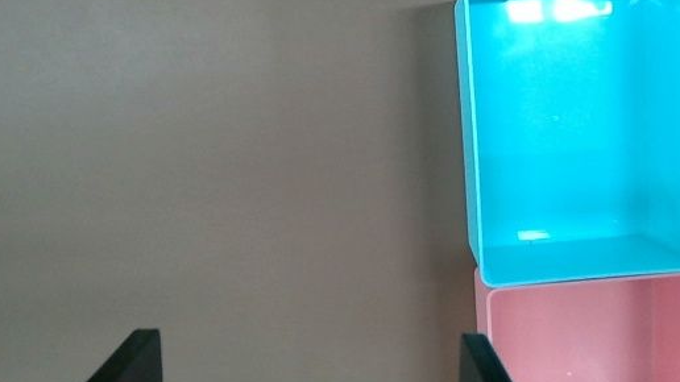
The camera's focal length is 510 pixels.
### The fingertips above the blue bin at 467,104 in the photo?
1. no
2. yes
1

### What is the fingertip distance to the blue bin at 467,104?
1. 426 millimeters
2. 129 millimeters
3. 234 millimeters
1

